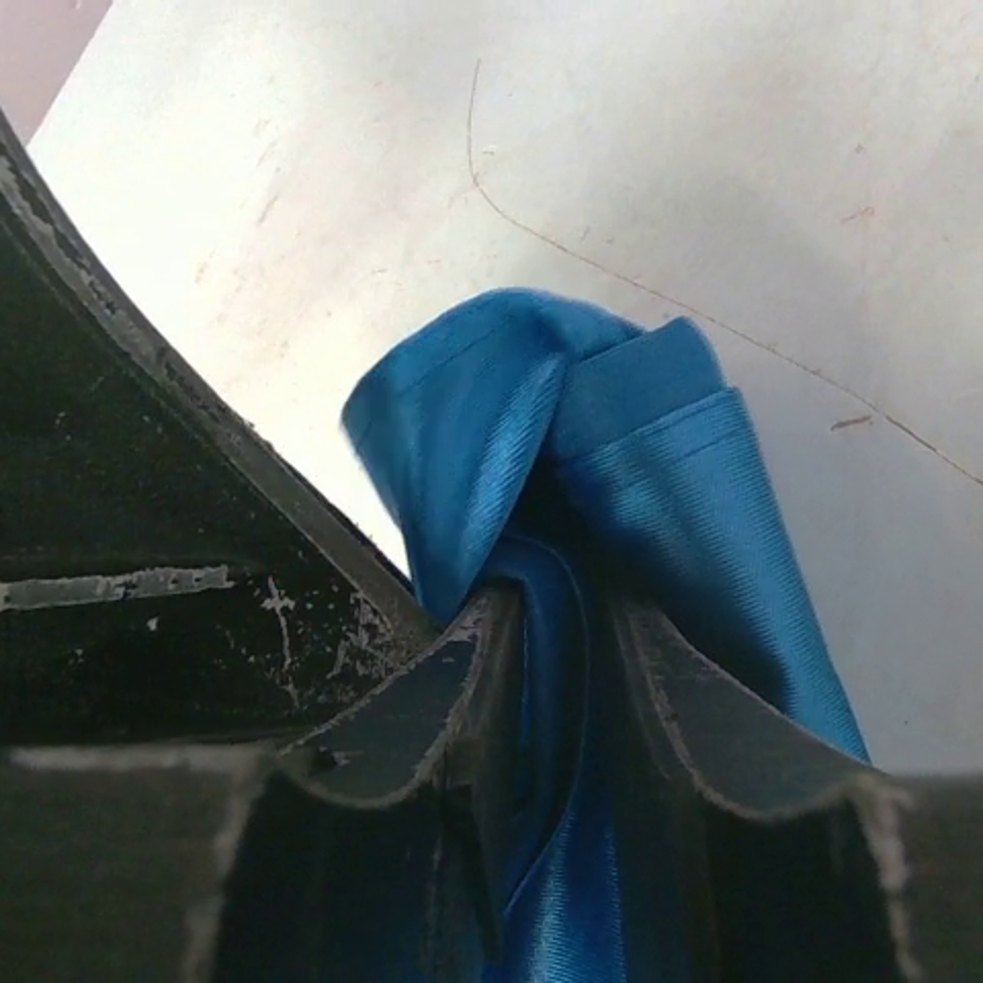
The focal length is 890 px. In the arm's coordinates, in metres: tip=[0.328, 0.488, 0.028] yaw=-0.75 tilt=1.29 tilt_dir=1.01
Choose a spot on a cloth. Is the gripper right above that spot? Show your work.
Cloth: pixel (547, 429)
Where the gripper would land: (561, 592)
Gap right in the image ≈ 0.017 m
Gap up in the image ≈ 0.016 m
Image right, in the arm's axes = (cos(yaw), sin(yaw)) = (cos(-0.75), sin(-0.75)) = (0.732, -0.682)
Image up, in the arm's axes = (-sin(yaw), cos(yaw)) = (0.682, 0.732)
Move = gap right × image right + gap up × image up = 0.017 × (0.732, -0.682) + 0.016 × (0.682, 0.732) = (0.023, 0.000) m
Target = tip + move = (0.328, 0.488) + (0.023, 0.000) = (0.351, 0.488) m
Distance to move = √(0.023² + 0.000²) = 0.023 m
Lined up (within 0.02 m)? 0.023 ≥ 0.02, so no
